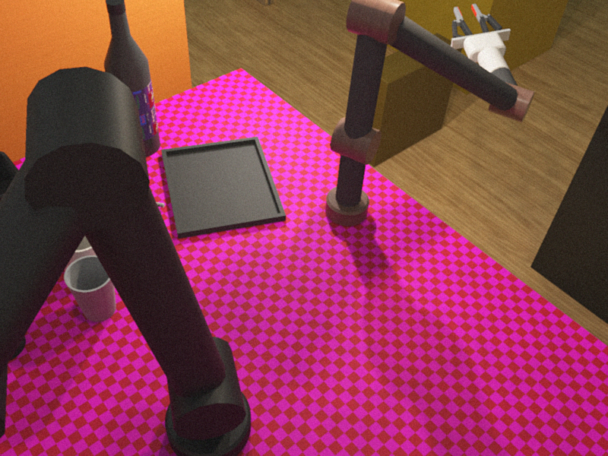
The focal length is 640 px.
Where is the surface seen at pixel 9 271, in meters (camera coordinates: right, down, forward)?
(-0.212, 0.031, 0.461)

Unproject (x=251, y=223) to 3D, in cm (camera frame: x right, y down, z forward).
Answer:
(-9.2, -0.9, 111.3)

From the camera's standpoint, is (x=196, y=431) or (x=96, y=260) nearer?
(x=196, y=431)

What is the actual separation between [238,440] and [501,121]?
1.957 m

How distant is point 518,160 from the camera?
229.4 cm

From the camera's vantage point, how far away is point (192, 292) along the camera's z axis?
643 millimetres

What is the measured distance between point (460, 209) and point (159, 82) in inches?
41.33

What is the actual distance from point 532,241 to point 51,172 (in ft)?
5.992

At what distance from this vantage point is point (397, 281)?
3.448ft

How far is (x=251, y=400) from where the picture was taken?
0.893 metres

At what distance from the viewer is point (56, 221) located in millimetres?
463

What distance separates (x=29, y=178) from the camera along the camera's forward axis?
43.6 cm

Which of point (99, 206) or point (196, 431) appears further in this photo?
point (196, 431)

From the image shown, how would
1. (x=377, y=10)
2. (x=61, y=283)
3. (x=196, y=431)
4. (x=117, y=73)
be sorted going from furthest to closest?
(x=117, y=73) > (x=61, y=283) > (x=377, y=10) > (x=196, y=431)

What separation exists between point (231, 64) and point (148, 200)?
220.3 cm

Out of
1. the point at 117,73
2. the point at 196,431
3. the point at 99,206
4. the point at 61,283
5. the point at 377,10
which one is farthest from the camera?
the point at 117,73

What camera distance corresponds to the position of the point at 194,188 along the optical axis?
117.4 centimetres

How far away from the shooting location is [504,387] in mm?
927

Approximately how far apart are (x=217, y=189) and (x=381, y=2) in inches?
18.51

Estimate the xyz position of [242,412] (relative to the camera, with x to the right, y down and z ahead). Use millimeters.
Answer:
(-73, 218, 758)

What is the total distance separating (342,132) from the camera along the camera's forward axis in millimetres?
1013

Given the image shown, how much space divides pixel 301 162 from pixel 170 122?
11.33 inches

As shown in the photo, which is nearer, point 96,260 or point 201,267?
point 96,260
